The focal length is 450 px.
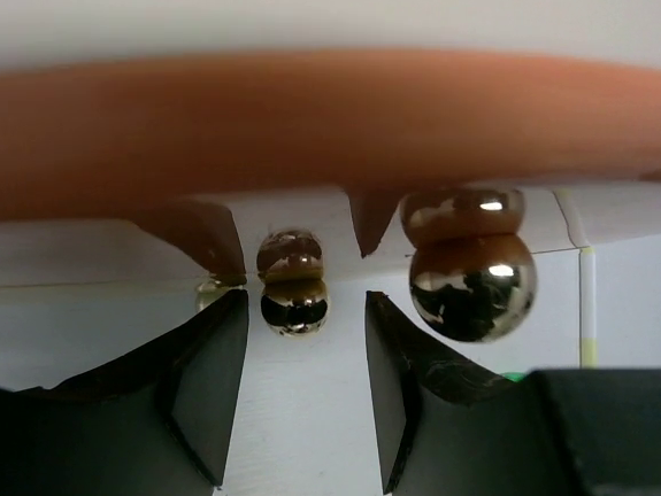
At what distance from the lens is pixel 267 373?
281mm

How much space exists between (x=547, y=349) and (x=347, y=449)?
0.229 metres

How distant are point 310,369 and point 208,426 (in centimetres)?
19.9

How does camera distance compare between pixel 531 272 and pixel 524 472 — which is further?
pixel 531 272

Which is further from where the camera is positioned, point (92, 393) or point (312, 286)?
point (312, 286)

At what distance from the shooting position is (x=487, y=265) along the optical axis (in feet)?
0.274

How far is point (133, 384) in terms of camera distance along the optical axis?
0.073 m

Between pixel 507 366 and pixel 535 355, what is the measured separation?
0.039m

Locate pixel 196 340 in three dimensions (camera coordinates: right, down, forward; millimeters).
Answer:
(-29, 20, 98)

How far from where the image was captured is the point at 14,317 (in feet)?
0.716

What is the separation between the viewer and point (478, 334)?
0.086 metres

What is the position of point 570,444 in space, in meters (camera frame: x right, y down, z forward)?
(0.018, 0.015, 0.034)

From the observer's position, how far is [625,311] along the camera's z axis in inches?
19.64

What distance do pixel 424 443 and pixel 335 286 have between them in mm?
247

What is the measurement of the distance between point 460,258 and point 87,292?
0.706ft

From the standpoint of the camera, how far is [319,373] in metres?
0.300

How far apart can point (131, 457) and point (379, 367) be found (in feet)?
0.222

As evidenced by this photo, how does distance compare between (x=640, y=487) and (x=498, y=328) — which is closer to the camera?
(x=640, y=487)

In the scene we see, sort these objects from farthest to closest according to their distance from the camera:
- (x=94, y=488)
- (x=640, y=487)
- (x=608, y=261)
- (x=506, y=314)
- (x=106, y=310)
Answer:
1. (x=608, y=261)
2. (x=106, y=310)
3. (x=506, y=314)
4. (x=94, y=488)
5. (x=640, y=487)

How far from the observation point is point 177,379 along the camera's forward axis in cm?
8.0

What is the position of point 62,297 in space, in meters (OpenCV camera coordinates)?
(-0.139, 0.026, 0.230)

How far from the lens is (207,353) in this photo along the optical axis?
100 millimetres

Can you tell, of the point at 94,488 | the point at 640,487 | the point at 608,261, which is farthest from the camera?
the point at 608,261
